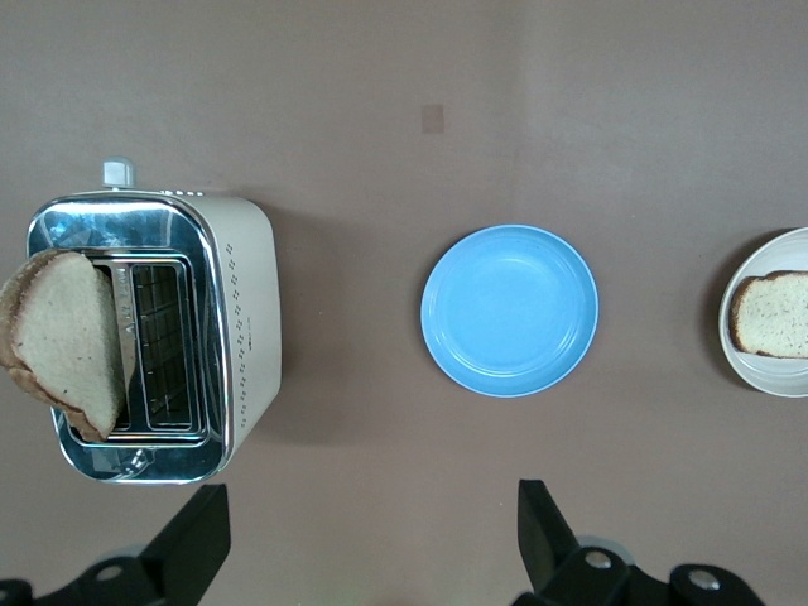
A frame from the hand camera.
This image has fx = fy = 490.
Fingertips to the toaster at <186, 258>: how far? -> 0.287 metres
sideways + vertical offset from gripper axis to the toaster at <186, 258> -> Left by 0.162 metres; up by 0.082 metres
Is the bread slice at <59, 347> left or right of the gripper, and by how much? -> Left by 0.242 metres
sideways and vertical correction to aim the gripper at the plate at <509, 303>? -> Right by 0.126 metres; up by 0.032 metres
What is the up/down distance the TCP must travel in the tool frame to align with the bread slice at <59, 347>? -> Up by 0.017 metres
